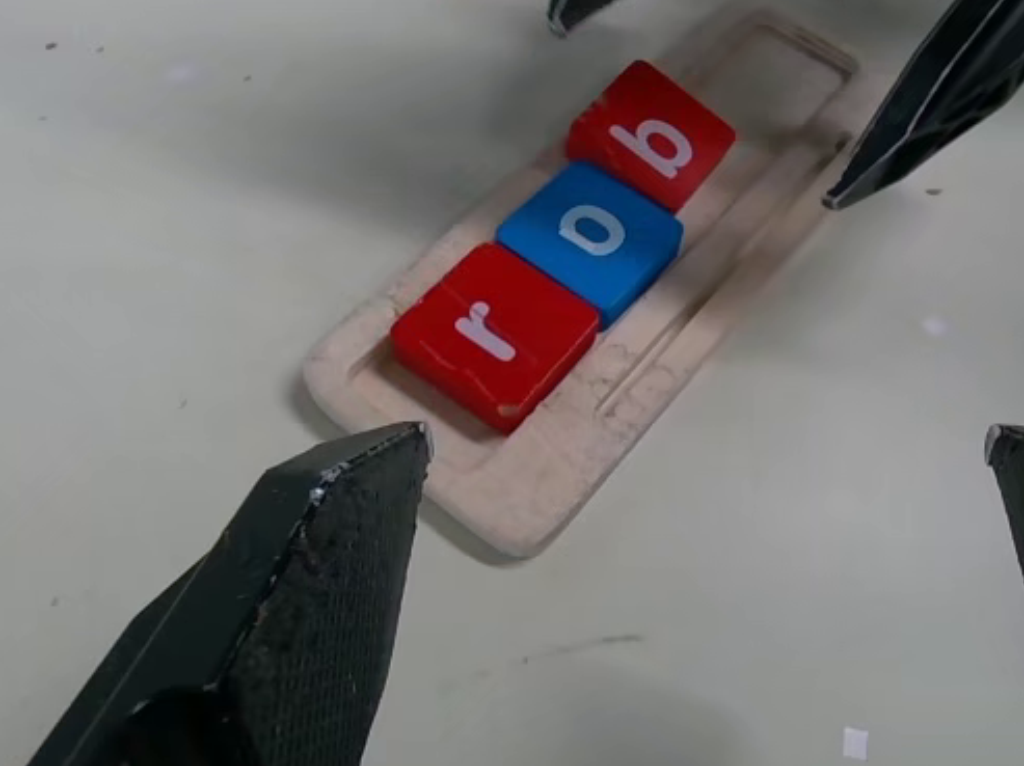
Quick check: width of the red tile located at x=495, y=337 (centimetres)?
3.1 centimetres
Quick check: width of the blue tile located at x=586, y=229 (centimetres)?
3.2 centimetres
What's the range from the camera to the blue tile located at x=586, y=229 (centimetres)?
17.5 centimetres
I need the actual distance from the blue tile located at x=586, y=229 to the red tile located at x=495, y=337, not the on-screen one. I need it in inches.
1.3 inches
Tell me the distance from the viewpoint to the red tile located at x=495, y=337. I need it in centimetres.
15.9 centimetres
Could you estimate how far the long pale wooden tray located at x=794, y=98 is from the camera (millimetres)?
212 millimetres
